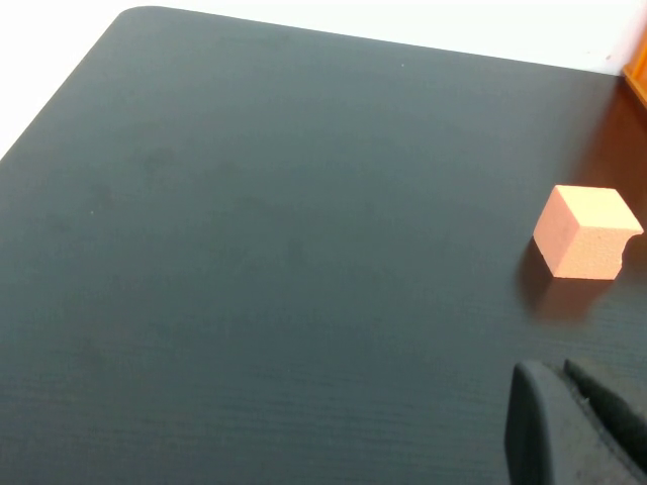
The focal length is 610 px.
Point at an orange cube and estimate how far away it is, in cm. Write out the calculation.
Location: (585, 232)
Opposite edges: (535, 229), (632, 237)
Apparent span = sqrt((632 - 535)**2 + (237 - 229)**2) = 97 px
Real span ~ 5.1 cm
Depth = focal length * real span / apparent span = 610 * 5.1 / 97 = 32.1 cm
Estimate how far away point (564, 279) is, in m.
0.336
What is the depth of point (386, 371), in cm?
27.1
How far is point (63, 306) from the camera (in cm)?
27.5
